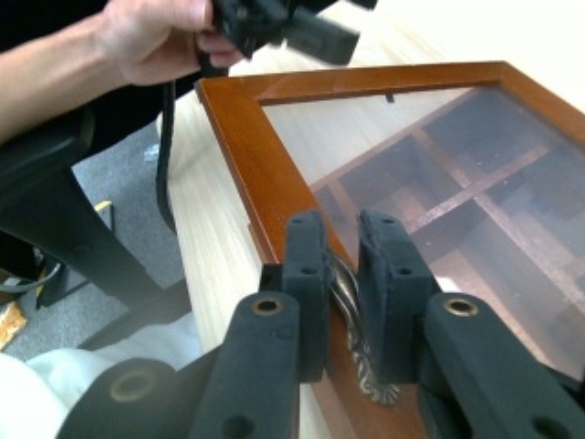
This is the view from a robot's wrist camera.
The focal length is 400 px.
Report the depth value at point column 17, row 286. approximately 1677 mm
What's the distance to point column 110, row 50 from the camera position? approximately 292 mm
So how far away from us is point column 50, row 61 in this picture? approximately 315 mm
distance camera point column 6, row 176 approximately 354 mm
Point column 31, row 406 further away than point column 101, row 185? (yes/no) no
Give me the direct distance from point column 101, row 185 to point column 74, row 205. approximately 1659 mm
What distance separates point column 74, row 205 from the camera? approximately 449 mm
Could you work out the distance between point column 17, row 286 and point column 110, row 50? approximately 1761 mm
